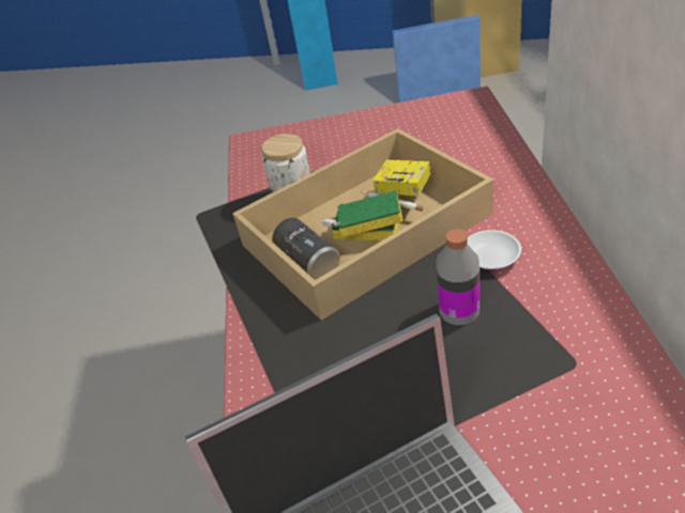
Find the depth of the sponge at (369, 214).
A: 70.6 cm B: 112.1 cm
=> B
am i right that the can at (305, 247) is further from camera than the bottle at (458, 279)
A: No B: Yes
=> B
Camera-to-bowl at (495, 248) range?
A: 70.5 cm B: 110.3 cm
=> B
Which has the lower depth value, pixel (369, 398) or pixel (386, 232)?
A: pixel (386, 232) B: pixel (369, 398)
=> B
From the camera, how far is pixel (361, 207)?
A: 67.1 cm B: 114.5 cm
=> B
I need to know which is nearer the camera, pixel (349, 348) or pixel (511, 226).
A: pixel (349, 348) B: pixel (511, 226)
=> A
